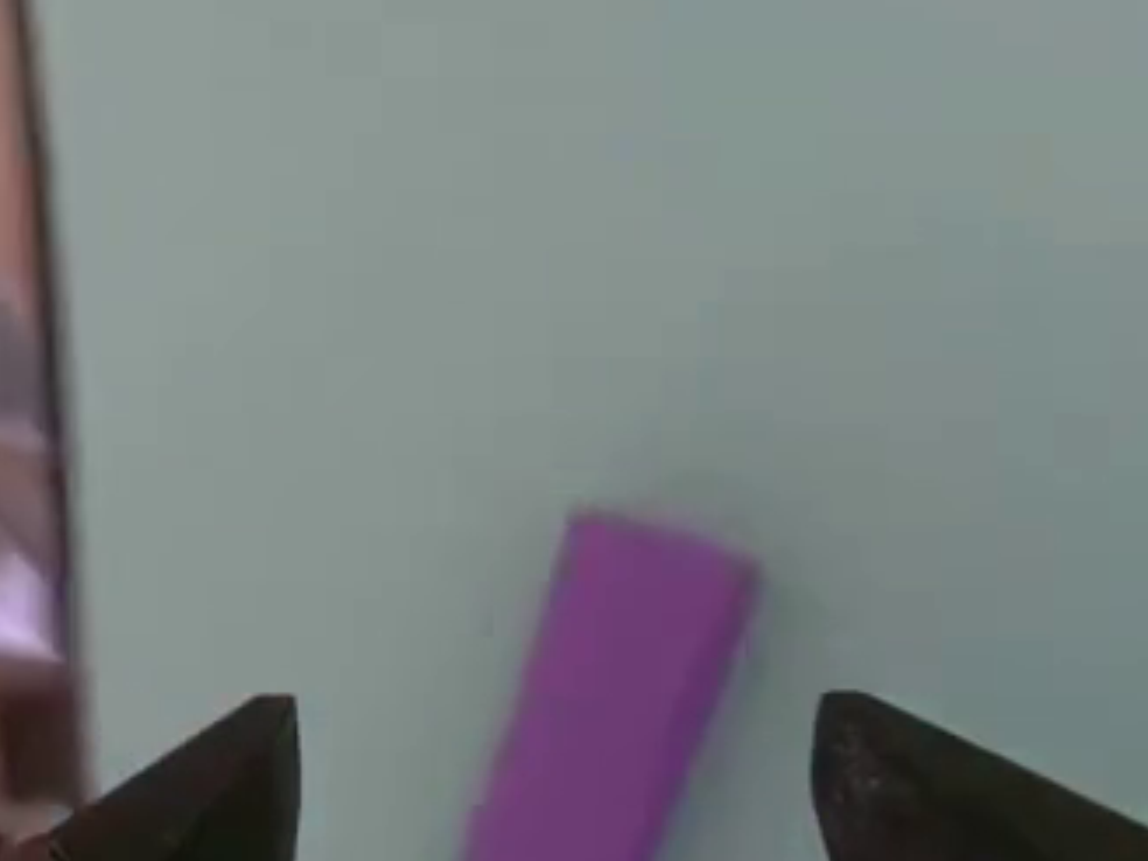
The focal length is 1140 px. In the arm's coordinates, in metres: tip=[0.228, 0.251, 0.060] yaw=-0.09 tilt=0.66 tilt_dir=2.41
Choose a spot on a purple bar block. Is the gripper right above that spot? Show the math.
Purple bar block: at (596, 771)
Going straight down, the gripper lands at: (727, 686)
Error right in the picture ≈ -0.019 m
Error up in the picture ≈ -0.013 m
Picture right, in the arm's axes = (cos(yaw), sin(yaw)) = (cos(-0.09), sin(-0.09)) = (0.996, -0.090)
Picture up, in the arm's axes = (-sin(yaw), cos(yaw)) = (0.090, 0.996)
Move = error right × picture right + error up × picture up = -0.019 × (0.996, -0.090) + (-0.013) × (0.090, 0.996) = (-0.020, -0.011) m
Goal = tip + move = (0.228, 0.251) + (-0.020, -0.011) = (0.208, 0.240) m
Distance to move = √((-0.020)² + (-0.011)²) = 0.023 m
Lined up (within 0.02 m)? 0.023 ≥ 0.02, so no
